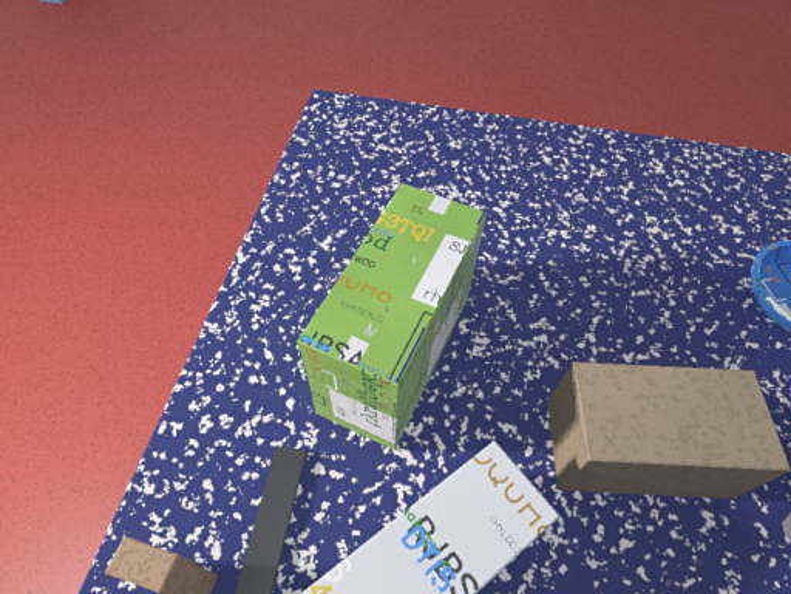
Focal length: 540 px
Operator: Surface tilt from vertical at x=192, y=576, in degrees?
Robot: 0
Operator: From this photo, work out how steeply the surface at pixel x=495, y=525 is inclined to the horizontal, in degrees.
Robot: 0
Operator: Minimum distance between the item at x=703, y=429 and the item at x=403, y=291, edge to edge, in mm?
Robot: 68
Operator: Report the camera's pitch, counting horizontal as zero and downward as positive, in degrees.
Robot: 56
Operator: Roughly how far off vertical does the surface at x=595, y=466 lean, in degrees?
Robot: 2
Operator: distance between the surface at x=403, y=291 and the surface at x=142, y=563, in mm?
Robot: 153
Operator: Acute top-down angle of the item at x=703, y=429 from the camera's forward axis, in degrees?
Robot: 89
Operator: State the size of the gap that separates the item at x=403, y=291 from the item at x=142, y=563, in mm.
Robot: 92
